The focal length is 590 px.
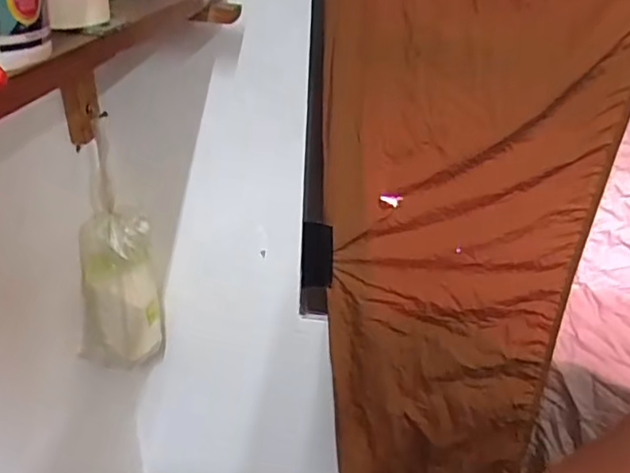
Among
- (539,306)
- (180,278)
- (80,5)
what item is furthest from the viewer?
(180,278)

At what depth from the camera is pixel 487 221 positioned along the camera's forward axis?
80.2 cm

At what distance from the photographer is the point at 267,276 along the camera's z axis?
0.923m

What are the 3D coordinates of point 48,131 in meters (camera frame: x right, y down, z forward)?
(-0.332, -0.131, 0.738)

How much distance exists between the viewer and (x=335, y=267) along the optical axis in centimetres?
90.9

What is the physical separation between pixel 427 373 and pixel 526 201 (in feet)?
1.060

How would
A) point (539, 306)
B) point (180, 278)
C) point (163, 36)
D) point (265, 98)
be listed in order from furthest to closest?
point (180, 278)
point (539, 306)
point (265, 98)
point (163, 36)

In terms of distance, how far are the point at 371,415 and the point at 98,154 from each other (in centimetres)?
58.7

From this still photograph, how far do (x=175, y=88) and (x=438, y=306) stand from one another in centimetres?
48.1

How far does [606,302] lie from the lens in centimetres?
81.1

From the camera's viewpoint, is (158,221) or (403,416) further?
(403,416)

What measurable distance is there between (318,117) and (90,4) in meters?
0.386

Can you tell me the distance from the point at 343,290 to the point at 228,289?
186 millimetres

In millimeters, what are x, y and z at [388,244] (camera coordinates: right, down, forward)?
(105, 12, 846)

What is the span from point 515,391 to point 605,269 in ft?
0.809

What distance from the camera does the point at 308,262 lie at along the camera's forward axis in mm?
911

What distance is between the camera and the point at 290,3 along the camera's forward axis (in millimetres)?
698

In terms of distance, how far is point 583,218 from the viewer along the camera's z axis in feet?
2.516

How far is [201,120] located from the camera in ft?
2.600

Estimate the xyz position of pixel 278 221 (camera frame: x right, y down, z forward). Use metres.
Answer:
(-0.053, -0.022, 0.871)

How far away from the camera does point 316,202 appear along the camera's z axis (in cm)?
85.6

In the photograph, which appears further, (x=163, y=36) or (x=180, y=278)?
(x=180, y=278)

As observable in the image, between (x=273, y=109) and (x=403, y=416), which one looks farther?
(x=403, y=416)
